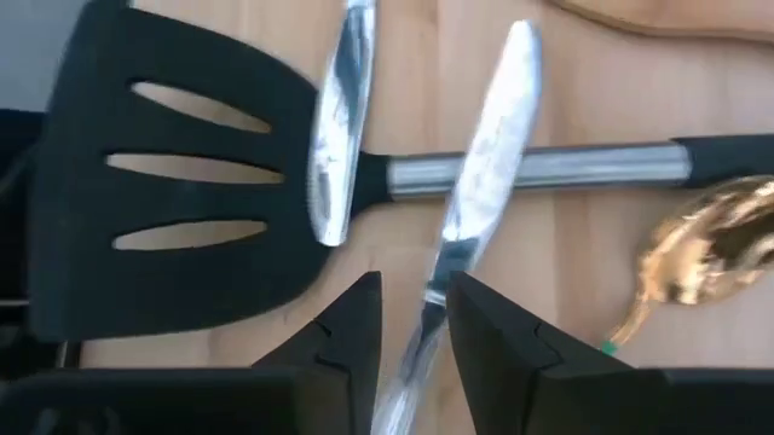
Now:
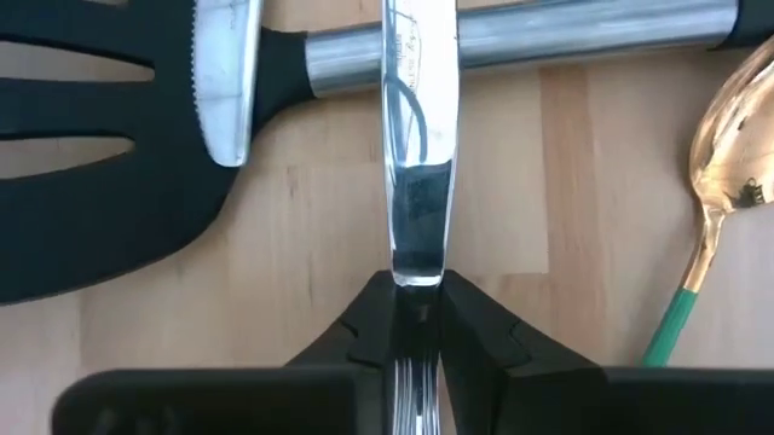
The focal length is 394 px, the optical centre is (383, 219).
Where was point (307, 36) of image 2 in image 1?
[390, 159]
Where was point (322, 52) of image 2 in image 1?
[400, 170]
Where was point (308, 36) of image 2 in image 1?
[390, 159]
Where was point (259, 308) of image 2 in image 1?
hidden
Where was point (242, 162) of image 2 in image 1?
[339, 243]
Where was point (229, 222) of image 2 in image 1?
[321, 284]
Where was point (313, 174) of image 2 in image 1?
[386, 253]
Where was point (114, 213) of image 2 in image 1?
[251, 273]
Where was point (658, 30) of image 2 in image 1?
[635, 175]
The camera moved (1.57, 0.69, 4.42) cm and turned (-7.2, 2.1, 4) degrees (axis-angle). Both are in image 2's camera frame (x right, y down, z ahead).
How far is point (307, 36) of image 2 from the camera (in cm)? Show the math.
In image 1: (390, 159)
Lens distortion: small
With the camera's turn undone = (390, 159) rotated by (7.2, -2.1, -4) degrees = (369, 107)
Disparity in y = 107 - 36 = 71 px
Pixels from centre = 107 - 219 = -112 px
Depth = (focal length · move down - pixels from centre · move ahead) / disparity = (394 · 0.69 - (-112) · 4.42) / 71 = (271.86 - (-495.04)) / 71 = 766.9 / 71 = 10.8 cm
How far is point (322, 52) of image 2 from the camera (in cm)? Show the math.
In image 1: (400, 170)
Lens distortion: small
With the camera's turn undone = (400, 170) rotated by (7.2, -2.1, -4) degrees = (380, 118)
Disparity in y = 118 - 52 = 66 px
Pixels from centre = 118 - 219 = -101 px
Depth = (focal length · move down - pixels from centre · move ahead) / disparity = (394 · 0.69 - (-101) · 4.42) / 66 = (271.86 - (-446.42)) / 66 = 718.28 / 66 = 10.9 cm
